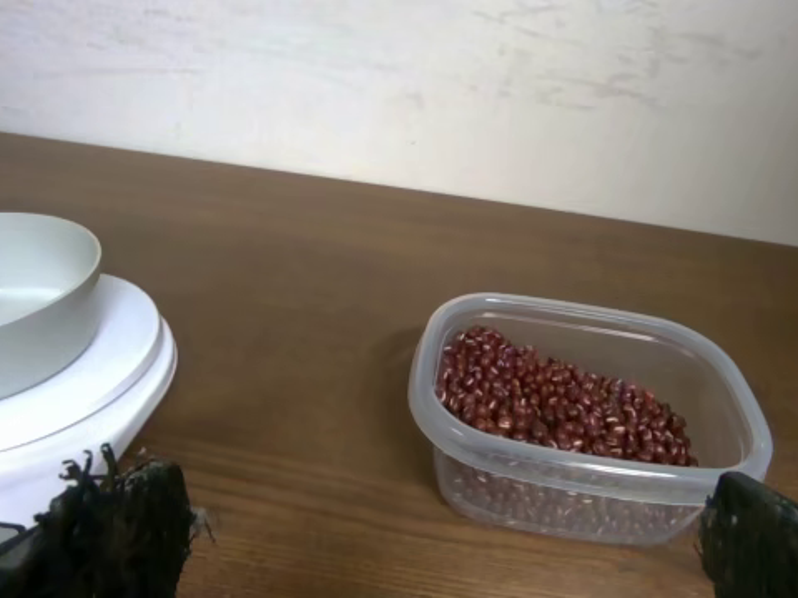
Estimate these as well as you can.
Query: Compare the bowl seen at column 14, row 263 with the container seen at column 516, row 484: which one is closer to the camera?
Result: It's the container.
Query: Quick check: width of the container seen at column 516, row 484? Roughly is fine.
Result: Close to 153 mm.
Query: The bowl seen at column 14, row 263 to the container seen at column 516, row 484, how far? Roughly is fine.
Result: My estimate is 299 mm.
